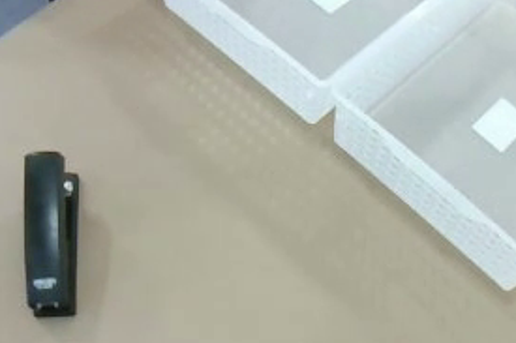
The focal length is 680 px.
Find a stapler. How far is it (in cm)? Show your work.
Pixel: (47, 235)
Edges: (50, 152), (50, 315)
Span in pixels = 315 - 152 = 163 px
True span ~ 11.9 cm
Distance = focal length * true span / span in pixels = 680 * 11.9 / 163 = 49.6 cm
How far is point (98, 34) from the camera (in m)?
0.606
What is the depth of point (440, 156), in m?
0.568
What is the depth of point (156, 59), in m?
0.597
